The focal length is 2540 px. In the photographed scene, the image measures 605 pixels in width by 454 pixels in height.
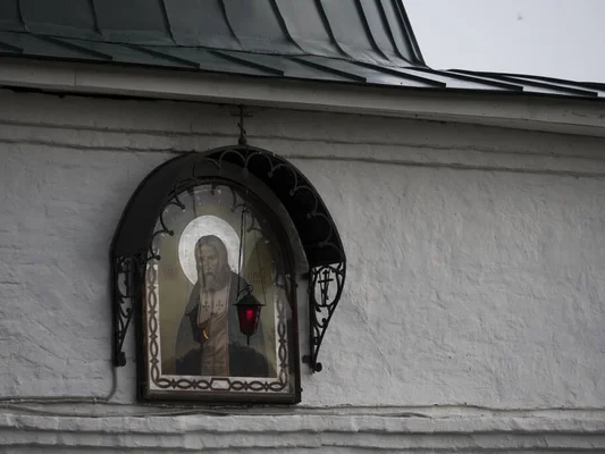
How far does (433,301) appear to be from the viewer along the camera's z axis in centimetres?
1296

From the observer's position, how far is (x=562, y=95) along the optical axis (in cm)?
1276

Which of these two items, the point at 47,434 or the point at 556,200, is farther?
the point at 556,200

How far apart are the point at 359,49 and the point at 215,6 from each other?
41.1 inches

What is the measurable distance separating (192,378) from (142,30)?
1.93 metres

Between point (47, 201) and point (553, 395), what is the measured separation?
2970mm

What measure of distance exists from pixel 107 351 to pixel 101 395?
8.9 inches

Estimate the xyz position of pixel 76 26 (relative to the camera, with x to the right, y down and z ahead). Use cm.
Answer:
(-112, -99, 1256)

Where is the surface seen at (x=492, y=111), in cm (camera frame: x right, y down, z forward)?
(95, -58, 1269)

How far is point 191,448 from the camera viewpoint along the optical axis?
11756mm

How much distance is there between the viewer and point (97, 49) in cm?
1206

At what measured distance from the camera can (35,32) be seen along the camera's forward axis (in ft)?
40.4

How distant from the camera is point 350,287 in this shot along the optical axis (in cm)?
1274

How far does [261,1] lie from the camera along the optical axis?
13.6 m

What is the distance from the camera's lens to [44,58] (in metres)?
11.3

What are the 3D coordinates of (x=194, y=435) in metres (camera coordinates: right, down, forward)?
(-0.50, 0.97, 11.80)

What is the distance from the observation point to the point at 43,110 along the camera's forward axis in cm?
1197

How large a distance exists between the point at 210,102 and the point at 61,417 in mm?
1842

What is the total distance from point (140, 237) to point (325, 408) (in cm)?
142
